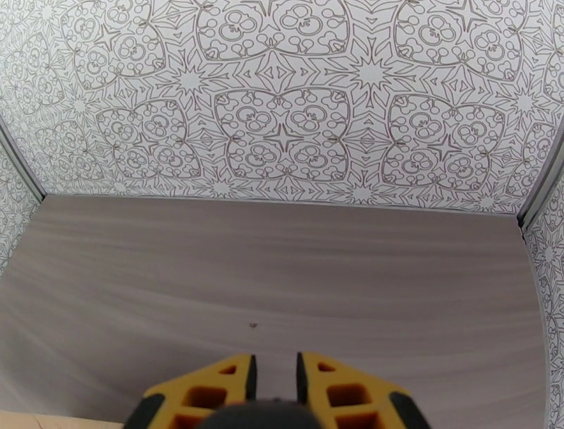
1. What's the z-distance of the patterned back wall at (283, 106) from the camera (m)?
0.384 meters
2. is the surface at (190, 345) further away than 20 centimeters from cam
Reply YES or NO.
YES
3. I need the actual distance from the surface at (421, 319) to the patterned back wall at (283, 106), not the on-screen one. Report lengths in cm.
33.8 centimeters
